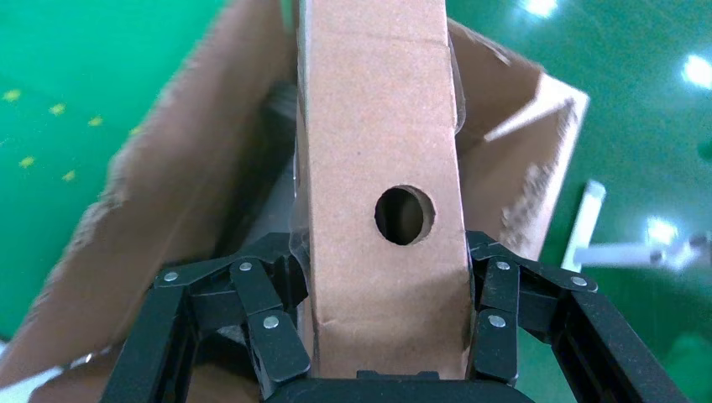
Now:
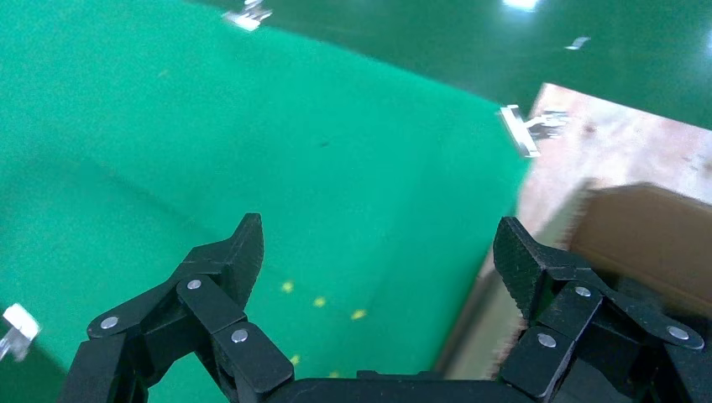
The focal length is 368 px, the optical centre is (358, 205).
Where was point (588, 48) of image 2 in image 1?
out of view
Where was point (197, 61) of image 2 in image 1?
out of view
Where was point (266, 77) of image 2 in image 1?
out of view
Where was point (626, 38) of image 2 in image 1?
out of view
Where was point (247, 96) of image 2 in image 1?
out of view
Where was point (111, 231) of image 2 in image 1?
out of view
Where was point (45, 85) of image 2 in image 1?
out of view
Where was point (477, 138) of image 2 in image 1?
out of view
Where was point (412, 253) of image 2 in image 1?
hidden
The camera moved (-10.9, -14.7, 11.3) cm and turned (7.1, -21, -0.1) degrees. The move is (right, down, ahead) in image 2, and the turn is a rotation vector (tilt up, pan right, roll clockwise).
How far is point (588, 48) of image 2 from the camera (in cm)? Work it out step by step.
Same point in image 1: out of view, so can't triangulate
Estimated depth: about 48.0 cm
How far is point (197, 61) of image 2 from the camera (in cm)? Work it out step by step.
Same point in image 1: out of view, so can't triangulate
Estimated depth: about 62.7 cm
